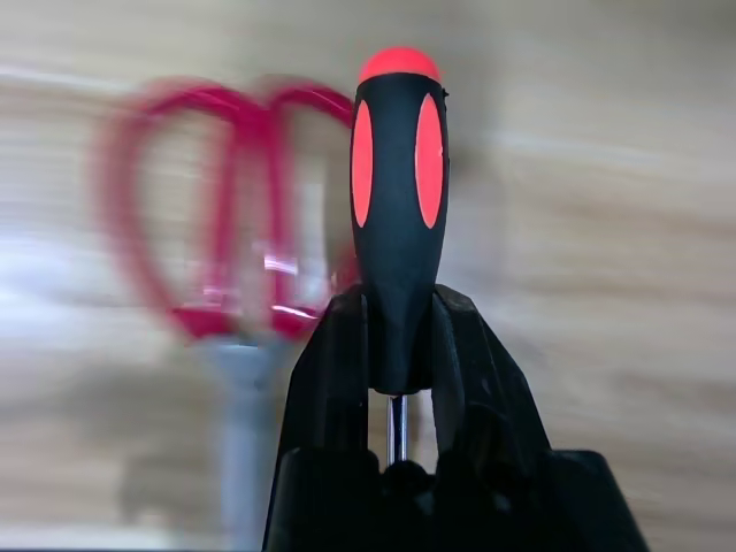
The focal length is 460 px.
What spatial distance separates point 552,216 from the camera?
6.32 inches

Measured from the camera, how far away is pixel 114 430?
13.1 cm

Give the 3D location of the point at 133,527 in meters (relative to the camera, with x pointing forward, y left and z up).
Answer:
(0.127, 0.065, -0.070)

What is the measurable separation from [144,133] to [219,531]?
125 mm

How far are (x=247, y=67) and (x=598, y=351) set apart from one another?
0.509 feet

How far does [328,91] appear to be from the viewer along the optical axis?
15.7 centimetres

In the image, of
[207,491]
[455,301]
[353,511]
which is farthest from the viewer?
[207,491]

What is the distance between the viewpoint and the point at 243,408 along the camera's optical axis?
0.14 meters

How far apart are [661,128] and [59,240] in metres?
0.21

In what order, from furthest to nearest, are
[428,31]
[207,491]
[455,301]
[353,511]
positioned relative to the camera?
1. [428,31]
2. [207,491]
3. [455,301]
4. [353,511]

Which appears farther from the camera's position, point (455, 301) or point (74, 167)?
point (74, 167)

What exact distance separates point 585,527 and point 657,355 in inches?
4.88

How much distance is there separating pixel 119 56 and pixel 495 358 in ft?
0.51

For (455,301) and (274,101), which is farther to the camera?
(274,101)

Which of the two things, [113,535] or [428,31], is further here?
[428,31]

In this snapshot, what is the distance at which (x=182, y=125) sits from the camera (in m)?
0.15

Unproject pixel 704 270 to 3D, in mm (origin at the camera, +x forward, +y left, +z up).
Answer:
(163, -122, 3)

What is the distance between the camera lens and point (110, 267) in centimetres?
13.9

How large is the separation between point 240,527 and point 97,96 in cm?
14.3

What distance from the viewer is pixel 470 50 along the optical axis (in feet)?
0.56

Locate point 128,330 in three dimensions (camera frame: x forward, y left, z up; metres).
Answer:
(0.137, 0.072, -0.016)

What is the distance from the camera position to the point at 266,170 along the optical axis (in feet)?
0.49

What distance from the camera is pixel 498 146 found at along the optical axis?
16.3cm
